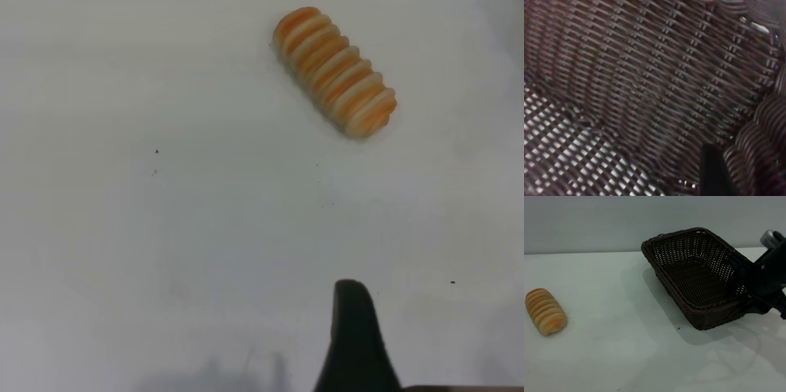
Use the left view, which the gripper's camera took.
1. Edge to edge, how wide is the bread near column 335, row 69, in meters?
~0.062 m
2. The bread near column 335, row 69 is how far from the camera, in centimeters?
~47.2 cm
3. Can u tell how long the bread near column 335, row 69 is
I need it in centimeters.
~14.6 cm
